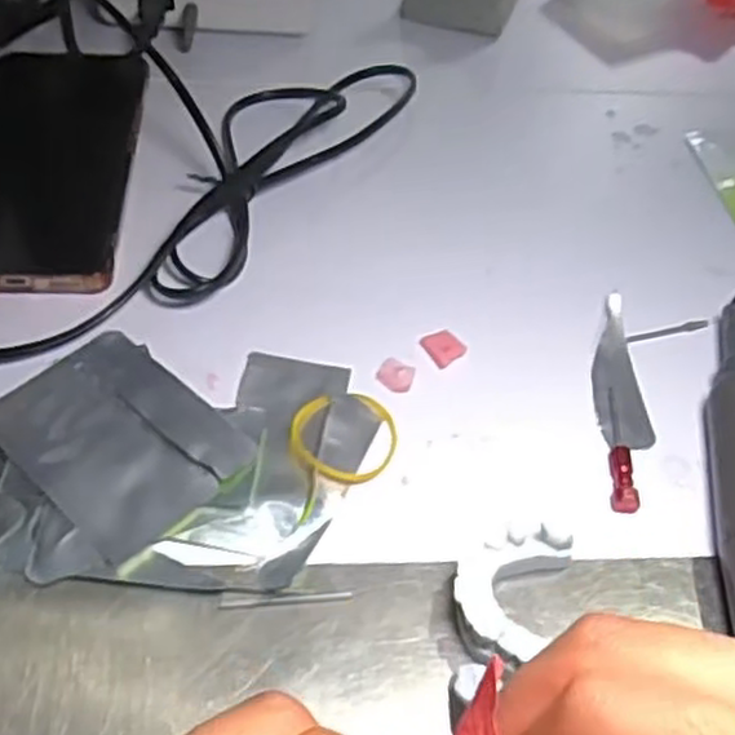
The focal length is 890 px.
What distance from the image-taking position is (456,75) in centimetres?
51.7

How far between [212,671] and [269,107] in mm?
302

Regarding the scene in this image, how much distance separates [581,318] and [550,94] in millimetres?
176

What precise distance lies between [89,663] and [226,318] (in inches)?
6.01

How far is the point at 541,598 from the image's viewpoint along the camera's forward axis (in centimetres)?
30.4

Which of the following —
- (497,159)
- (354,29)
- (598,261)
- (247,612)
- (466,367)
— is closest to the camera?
(247,612)

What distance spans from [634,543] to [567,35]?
0.355 m

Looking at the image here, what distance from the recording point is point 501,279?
0.409 m

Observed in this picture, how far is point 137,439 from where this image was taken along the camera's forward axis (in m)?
0.330

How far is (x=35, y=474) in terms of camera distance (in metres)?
0.320

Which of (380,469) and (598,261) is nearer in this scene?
(380,469)

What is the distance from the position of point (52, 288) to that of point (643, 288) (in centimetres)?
26.0

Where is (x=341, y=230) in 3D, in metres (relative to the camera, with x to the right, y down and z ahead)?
(-0.012, -0.065, 0.423)

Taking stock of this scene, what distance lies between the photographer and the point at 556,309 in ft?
1.293

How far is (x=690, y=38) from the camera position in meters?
0.548

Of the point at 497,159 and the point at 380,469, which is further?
the point at 497,159

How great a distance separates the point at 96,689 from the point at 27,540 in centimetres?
5.9

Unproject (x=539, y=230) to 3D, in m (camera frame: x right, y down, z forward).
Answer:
(0.083, -0.066, 0.431)

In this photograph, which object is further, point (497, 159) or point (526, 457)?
point (497, 159)

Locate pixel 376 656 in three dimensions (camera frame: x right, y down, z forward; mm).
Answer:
(3, 94, 289)

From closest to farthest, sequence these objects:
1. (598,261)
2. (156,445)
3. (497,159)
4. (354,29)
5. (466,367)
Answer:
(156,445), (466,367), (598,261), (497,159), (354,29)

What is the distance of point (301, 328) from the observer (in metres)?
0.382

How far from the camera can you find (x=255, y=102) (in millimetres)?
472
